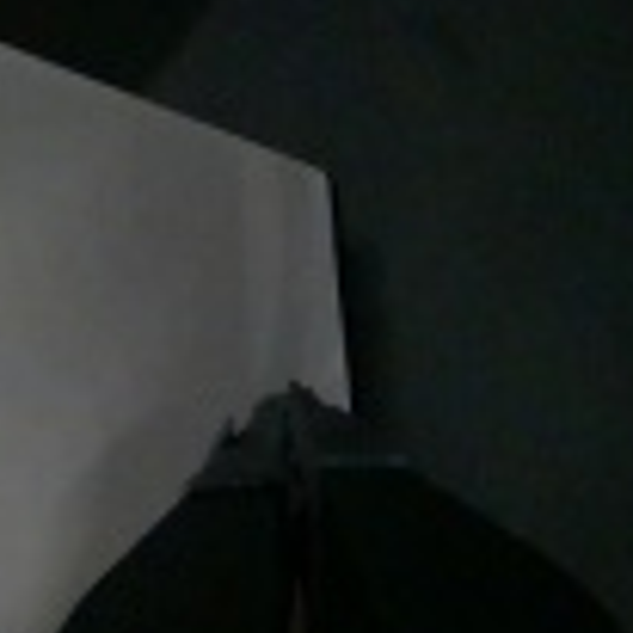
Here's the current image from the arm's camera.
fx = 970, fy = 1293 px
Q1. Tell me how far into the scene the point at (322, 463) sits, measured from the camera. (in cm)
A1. 11.5 centimeters from the camera.

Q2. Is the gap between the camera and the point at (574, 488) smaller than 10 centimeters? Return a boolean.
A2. false

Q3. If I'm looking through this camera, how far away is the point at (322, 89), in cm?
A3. Approximately 21.0 centimeters.

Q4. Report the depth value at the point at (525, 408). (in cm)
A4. Around 19.1 centimeters.

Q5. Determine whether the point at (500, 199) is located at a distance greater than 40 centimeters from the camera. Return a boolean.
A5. false

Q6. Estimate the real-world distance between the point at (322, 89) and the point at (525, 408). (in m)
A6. Straight line: 0.067 meters.

